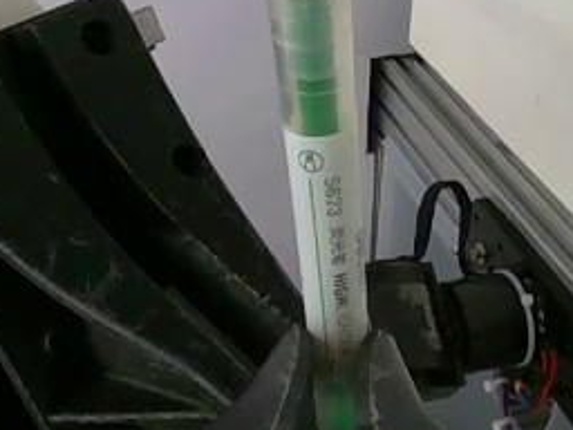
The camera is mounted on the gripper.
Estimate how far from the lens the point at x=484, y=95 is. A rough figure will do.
0.61m
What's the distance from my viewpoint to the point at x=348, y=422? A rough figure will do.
0.15m
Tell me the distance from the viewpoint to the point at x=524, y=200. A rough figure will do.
0.57m
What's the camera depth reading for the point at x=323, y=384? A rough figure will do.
0.15m
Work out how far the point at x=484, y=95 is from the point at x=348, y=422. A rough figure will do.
0.50m
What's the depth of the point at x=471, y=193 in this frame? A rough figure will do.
0.65m
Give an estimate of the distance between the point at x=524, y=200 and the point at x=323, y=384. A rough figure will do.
0.45m
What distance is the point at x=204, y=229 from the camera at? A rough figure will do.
0.18m
